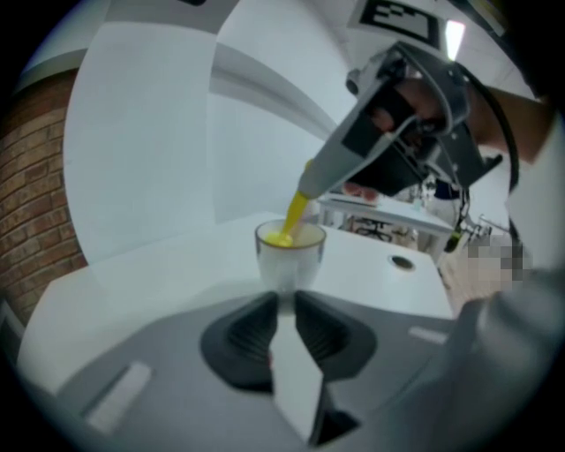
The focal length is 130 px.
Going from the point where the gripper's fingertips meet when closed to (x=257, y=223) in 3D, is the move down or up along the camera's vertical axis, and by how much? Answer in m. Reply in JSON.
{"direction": "up", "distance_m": 0.062}

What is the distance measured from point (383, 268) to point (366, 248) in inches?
2.99

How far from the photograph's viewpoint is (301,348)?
0.323 ft

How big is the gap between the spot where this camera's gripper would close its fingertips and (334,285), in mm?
97

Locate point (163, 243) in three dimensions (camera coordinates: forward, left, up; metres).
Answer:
(0.280, 0.316, -0.045)

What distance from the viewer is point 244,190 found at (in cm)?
66.4

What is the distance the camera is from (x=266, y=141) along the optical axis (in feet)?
2.238

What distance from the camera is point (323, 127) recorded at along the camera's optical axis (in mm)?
1118

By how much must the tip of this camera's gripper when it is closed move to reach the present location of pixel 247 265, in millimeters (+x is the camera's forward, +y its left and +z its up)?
(123, 74, -18)

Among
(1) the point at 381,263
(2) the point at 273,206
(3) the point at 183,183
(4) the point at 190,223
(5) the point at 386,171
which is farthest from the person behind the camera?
(2) the point at 273,206

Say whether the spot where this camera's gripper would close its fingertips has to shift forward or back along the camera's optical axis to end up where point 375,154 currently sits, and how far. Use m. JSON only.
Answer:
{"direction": "back", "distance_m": 0.046}

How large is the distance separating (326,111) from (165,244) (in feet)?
4.177

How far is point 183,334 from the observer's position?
10.5 centimetres

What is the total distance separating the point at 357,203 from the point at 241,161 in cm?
80.6

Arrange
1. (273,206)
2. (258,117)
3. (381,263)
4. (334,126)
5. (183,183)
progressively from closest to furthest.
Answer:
(381,263) → (183,183) → (258,117) → (273,206) → (334,126)

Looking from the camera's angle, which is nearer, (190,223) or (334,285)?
(334,285)

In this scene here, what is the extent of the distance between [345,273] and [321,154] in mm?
188

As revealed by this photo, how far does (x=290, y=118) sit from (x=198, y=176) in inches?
31.47

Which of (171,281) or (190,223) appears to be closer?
(171,281)

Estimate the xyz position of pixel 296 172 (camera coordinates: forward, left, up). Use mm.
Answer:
(962, -94, 407)

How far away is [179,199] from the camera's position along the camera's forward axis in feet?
1.028

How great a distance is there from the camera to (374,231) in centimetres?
231.8

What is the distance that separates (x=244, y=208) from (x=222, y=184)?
7.06 inches

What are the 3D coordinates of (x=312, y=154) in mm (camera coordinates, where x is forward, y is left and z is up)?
(1079, -259, 641)

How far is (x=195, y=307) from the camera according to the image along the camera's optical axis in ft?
0.463

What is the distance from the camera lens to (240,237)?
0.332 m

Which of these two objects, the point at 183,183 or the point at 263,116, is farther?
the point at 263,116
